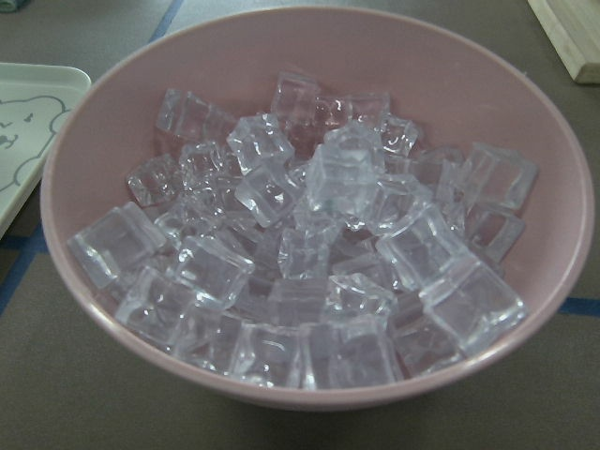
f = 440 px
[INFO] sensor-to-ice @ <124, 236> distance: 152mm
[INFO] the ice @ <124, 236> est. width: 19mm
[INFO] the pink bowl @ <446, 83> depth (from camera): 209mm
